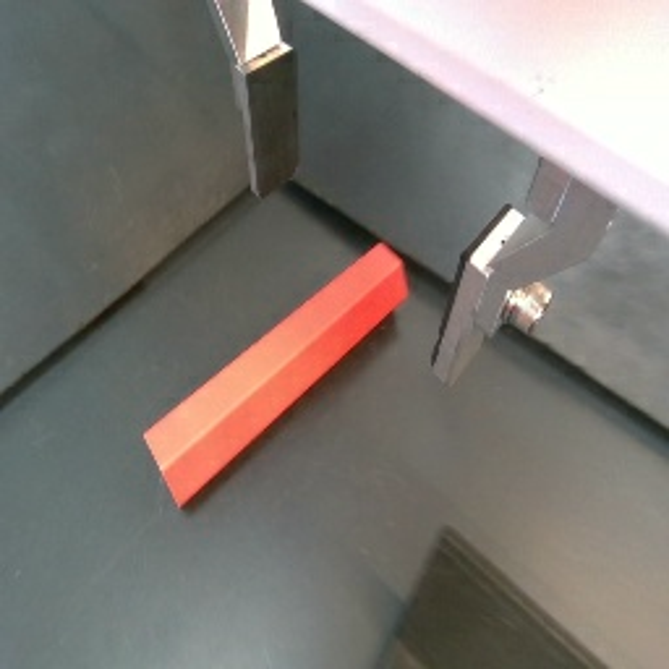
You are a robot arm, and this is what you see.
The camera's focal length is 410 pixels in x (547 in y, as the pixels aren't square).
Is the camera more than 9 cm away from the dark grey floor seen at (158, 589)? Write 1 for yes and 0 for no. 1
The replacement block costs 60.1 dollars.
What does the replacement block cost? 60.1 dollars
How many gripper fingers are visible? Two
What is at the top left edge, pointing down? A metal gripper finger
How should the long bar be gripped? Across its narrow width, near the middle
